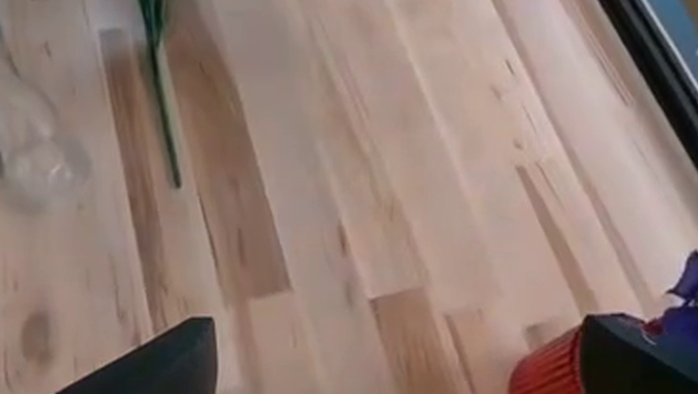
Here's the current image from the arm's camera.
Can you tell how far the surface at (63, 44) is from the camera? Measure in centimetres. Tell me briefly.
Measured from the camera, the surface at (63, 44) is 45.3 centimetres away.

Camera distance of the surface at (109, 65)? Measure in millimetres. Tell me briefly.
The surface at (109, 65) is at a depth of 449 millimetres.

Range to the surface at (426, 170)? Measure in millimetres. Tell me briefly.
The surface at (426, 170) has a depth from the camera of 439 millimetres.

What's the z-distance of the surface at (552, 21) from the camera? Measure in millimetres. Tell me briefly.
The depth of the surface at (552, 21) is 521 millimetres.

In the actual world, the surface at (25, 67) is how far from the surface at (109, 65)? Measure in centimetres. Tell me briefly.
The distance from the surface at (25, 67) to the surface at (109, 65) is 5.7 centimetres.

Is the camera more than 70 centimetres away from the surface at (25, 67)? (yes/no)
no

